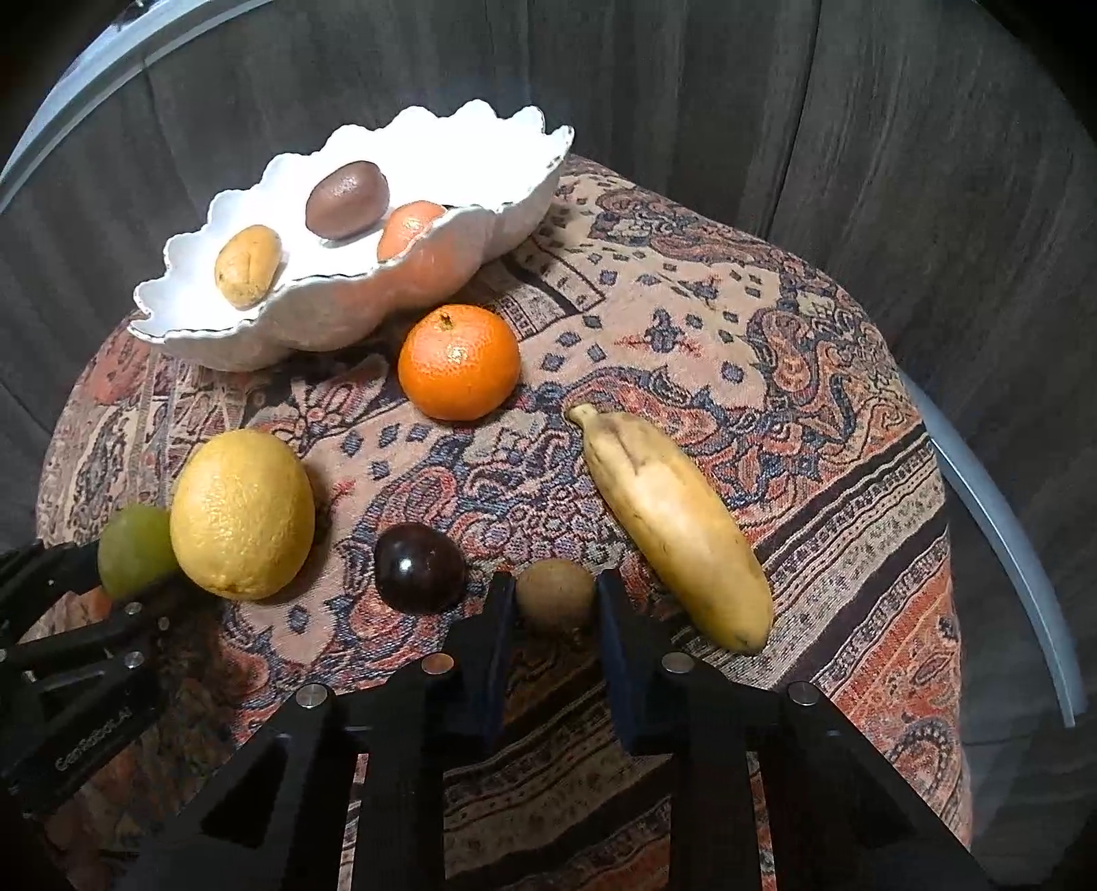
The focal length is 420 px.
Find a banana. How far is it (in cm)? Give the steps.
Pixel: (657, 493)
Opposite edges: (639, 548), (716, 493)
Span in the image = √((716 - 639)² + (548 - 493)²) = 95 px
Actual span ≈ 2.9 cm
Distance from the camera = focal length · actual span / span in the image = 420 · 2.9 / 95 = 12.8 cm
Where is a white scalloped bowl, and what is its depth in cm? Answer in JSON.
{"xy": [474, 162], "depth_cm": 24.5}
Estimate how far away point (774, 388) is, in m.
0.166
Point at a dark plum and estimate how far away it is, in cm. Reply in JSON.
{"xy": [417, 564], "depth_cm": 11.6}
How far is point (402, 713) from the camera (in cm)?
6.0
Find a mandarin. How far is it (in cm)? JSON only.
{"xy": [459, 366], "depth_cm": 14.1}
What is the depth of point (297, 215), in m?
0.247
